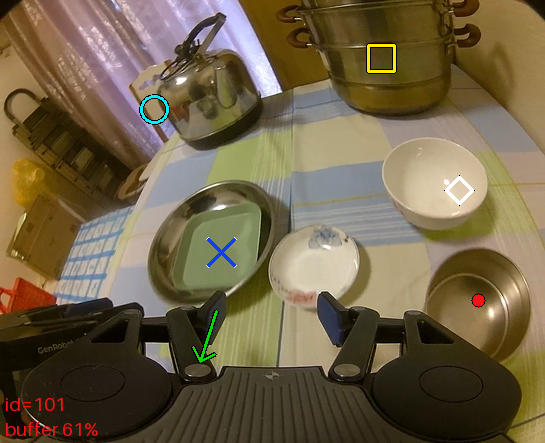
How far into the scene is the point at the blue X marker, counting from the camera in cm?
Maybe 36.7 cm.
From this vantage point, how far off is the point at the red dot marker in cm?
19.3 cm.
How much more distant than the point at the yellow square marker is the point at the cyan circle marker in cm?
I'd say 114.6 cm.
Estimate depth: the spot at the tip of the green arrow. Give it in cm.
Roughly 6.1 cm from the viewpoint.
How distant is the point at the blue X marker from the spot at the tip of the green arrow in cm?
Best guess: 31.1 cm.
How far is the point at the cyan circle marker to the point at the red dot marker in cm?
Approximately 184.7 cm.
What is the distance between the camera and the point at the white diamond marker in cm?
It's roughly 23.6 cm from the lens.
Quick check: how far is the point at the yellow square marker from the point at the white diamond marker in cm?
Best guess: 23.4 cm.
